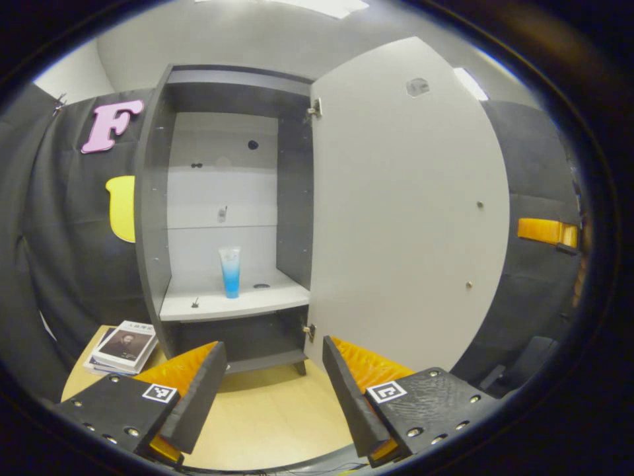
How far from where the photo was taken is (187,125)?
0.523 metres

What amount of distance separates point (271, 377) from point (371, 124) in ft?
2.630

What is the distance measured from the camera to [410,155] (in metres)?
0.265

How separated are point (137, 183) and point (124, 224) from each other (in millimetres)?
584

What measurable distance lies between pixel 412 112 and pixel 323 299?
454 mm

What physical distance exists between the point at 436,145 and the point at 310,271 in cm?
43.9

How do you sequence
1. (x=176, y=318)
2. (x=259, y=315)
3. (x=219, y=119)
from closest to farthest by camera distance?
(x=176, y=318), (x=219, y=119), (x=259, y=315)

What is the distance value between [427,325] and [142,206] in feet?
1.689

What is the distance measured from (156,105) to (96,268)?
32.15 inches

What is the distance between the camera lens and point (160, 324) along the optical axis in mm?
310

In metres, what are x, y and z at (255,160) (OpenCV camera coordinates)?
(-0.209, -0.315, 0.684)

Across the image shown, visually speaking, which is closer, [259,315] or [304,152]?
[304,152]

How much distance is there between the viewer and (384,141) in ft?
0.977

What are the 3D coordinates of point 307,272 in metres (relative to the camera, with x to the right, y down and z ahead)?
(-0.024, 0.105, 0.559)

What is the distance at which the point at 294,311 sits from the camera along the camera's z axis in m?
0.613

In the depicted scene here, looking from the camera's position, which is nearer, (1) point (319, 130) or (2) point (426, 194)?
(2) point (426, 194)

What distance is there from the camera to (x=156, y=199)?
387 millimetres

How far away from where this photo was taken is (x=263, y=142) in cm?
69.1

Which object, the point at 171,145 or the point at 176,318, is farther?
the point at 171,145

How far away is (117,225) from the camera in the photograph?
1.900 ft

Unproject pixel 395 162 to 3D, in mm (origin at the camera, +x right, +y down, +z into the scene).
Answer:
(126, -129, 290)

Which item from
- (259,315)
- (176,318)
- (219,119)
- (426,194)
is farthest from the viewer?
(259,315)

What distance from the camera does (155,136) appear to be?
0.306 meters
